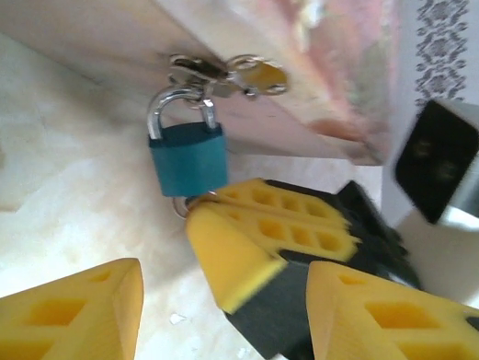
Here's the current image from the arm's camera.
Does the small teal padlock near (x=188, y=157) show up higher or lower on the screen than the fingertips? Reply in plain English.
The small teal padlock near (x=188, y=157) is higher in the image.
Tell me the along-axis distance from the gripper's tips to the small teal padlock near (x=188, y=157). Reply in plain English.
The approach depth from the fingertips to the small teal padlock near (x=188, y=157) is about 33 millimetres.
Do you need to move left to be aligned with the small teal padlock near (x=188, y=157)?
Yes.
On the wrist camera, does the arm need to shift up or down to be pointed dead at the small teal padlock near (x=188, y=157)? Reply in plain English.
As shown by the wrist cam, the gripper reaches the small teal padlock near (x=188, y=157) in aim by moving up.
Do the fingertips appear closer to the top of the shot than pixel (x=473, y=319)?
Yes.
